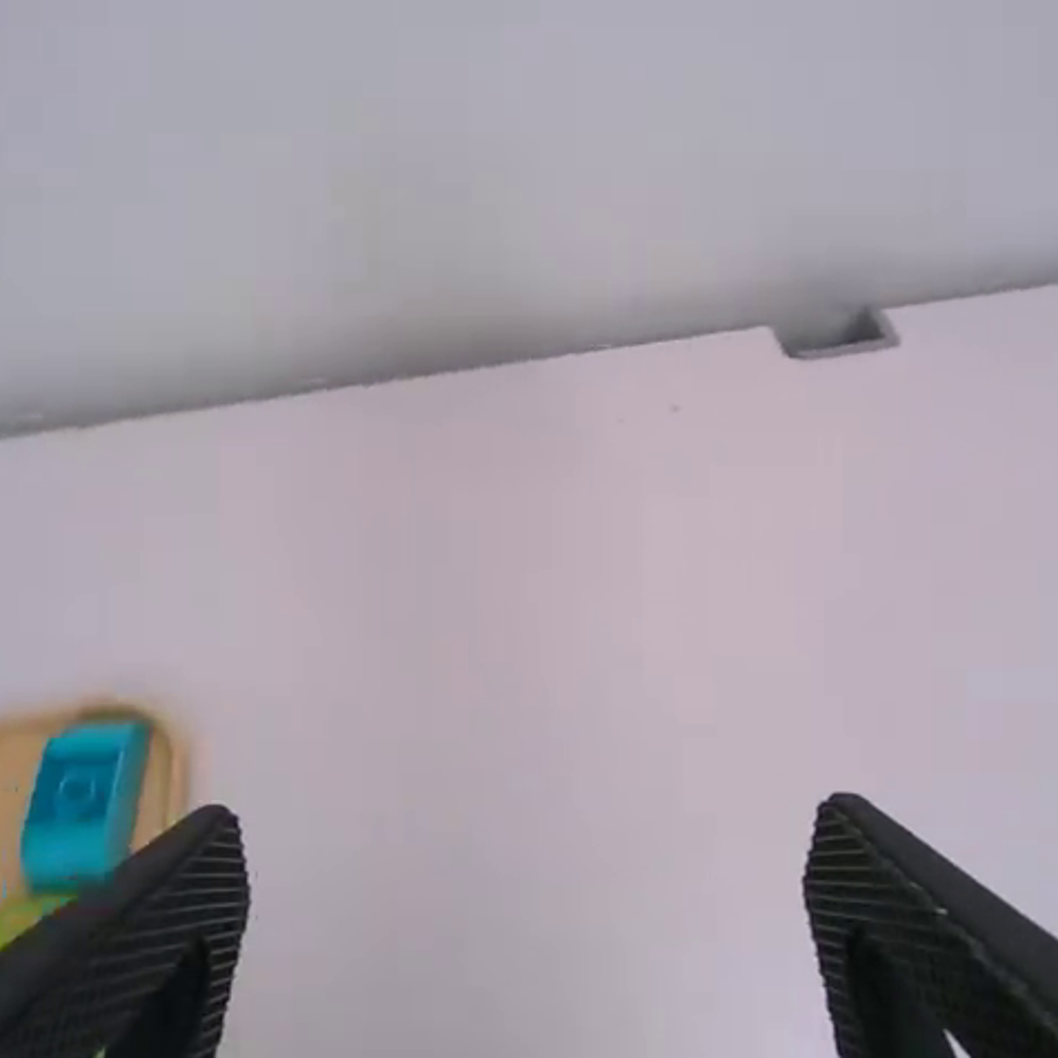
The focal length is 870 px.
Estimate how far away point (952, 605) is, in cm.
38.1
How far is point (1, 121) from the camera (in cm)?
36.3
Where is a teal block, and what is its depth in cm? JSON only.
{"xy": [85, 803], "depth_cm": 31.3}
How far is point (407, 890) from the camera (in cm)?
31.8
